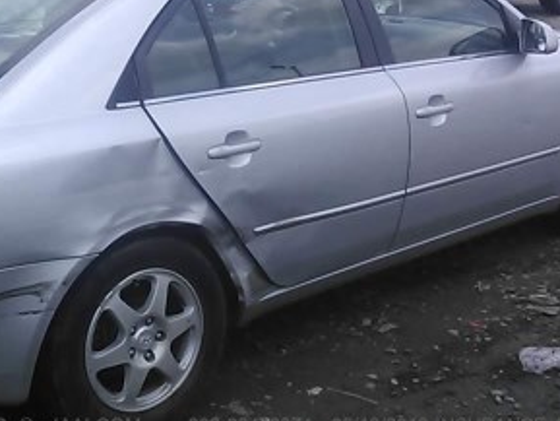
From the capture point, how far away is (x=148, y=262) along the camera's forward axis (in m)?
3.10

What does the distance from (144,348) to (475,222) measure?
180 cm

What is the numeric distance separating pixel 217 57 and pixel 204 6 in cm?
18

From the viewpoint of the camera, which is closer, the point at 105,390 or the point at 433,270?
the point at 105,390

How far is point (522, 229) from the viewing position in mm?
5361

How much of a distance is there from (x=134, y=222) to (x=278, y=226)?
64 cm

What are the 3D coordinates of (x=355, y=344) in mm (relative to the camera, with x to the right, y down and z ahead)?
(291, 521, 4042)

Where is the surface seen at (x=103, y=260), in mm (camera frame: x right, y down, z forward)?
(-521, 149, 2982)

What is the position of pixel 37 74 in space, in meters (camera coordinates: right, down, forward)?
(-0.72, -0.40, 2.98)

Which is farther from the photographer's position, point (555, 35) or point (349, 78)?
point (555, 35)

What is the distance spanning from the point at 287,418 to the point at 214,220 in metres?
0.75

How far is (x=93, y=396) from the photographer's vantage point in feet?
10.1

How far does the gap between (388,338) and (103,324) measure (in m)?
1.40

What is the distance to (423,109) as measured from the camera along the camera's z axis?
13.1 feet

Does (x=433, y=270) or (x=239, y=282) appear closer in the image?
(x=239, y=282)

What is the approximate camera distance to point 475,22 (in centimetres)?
448

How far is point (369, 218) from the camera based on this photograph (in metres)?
3.85

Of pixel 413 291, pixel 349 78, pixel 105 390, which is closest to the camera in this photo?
pixel 105 390

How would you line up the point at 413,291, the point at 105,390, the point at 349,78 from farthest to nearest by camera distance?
the point at 413,291
the point at 349,78
the point at 105,390

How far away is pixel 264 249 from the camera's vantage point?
3.49 m

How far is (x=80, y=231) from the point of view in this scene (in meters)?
2.90

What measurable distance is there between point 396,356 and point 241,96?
1.22 m

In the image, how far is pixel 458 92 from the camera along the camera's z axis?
13.7ft
